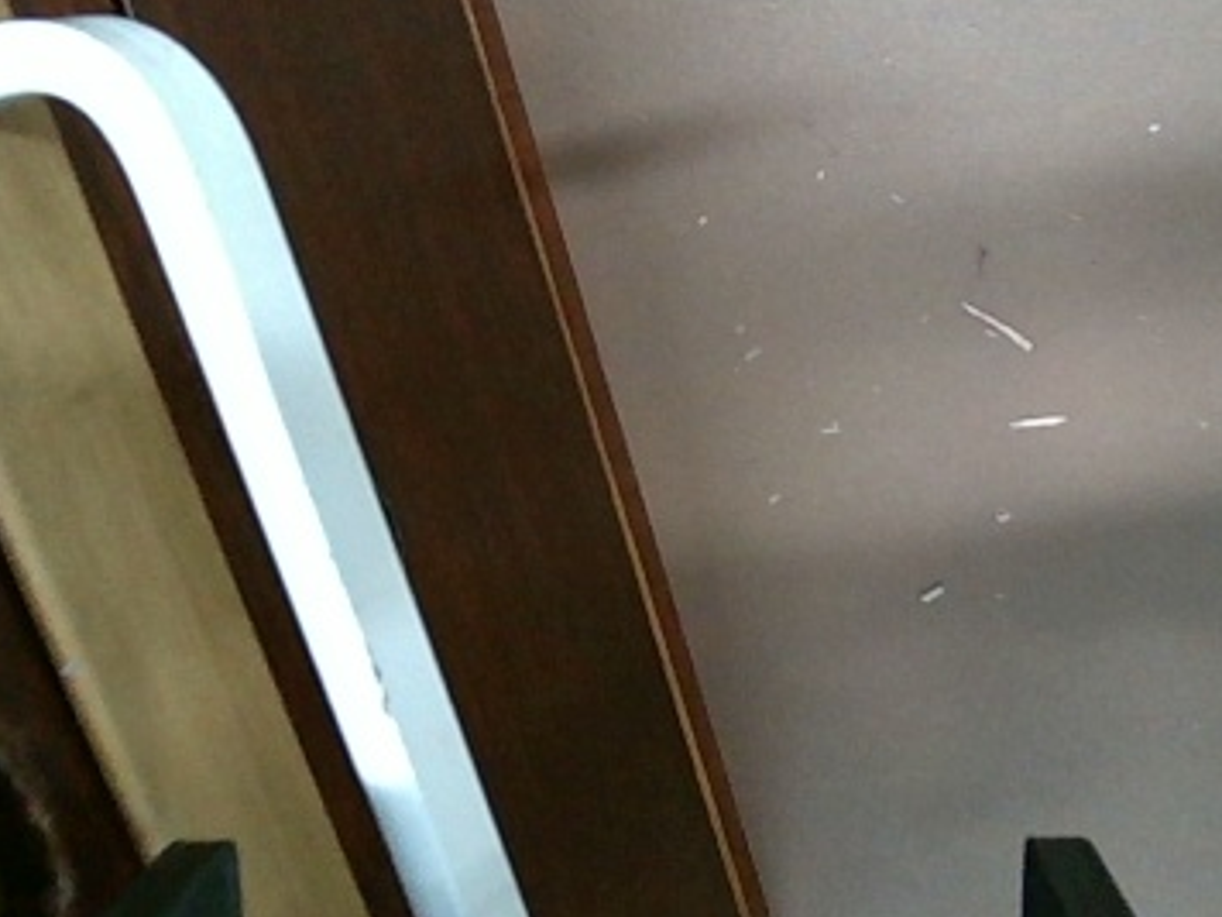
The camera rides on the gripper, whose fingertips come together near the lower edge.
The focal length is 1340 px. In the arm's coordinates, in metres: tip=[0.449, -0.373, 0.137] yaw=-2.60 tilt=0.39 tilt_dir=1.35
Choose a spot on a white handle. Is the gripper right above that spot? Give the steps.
White handle: at (125, 73)
Where the gripper would land: (848, 441)
Offset right in the picture ~ -0.047 m
Offset up in the picture ~ 0.100 m
Picture right, in the arm's axes = (cos(yaw), sin(yaw)) = (cos(-2.60), sin(-2.60)) = (-0.857, -0.516)
Picture up, in the arm's axes = (-sin(yaw), cos(yaw)) = (0.516, -0.857)
Move = offset right * picture right + offset up * picture up = -0.047 * (-0.857, -0.516) + 0.100 * (0.516, -0.857) = (0.092, -0.061) m
New position = tip + move = (0.449, -0.373) + (0.092, -0.061) = (0.541, -0.434) m
Distance to move = sqrt(0.092**2 + (-0.061)**2) = 0.110 m
Lined up (within 0.02 m)? 0.110 >= 0.02, so no
